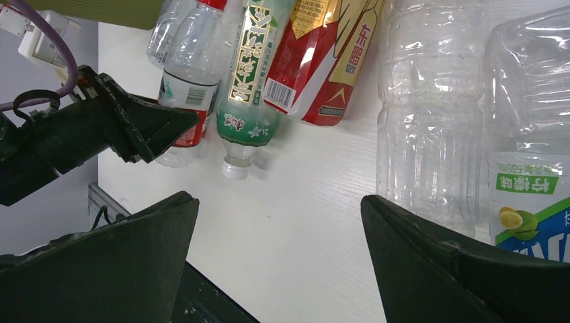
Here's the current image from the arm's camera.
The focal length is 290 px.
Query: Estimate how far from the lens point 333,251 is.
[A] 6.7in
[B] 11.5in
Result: B
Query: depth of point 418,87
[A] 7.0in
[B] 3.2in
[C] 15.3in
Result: A
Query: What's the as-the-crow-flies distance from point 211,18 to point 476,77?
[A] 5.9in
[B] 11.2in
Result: B
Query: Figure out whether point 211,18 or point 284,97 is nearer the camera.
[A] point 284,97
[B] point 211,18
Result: A
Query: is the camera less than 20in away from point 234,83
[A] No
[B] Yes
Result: B
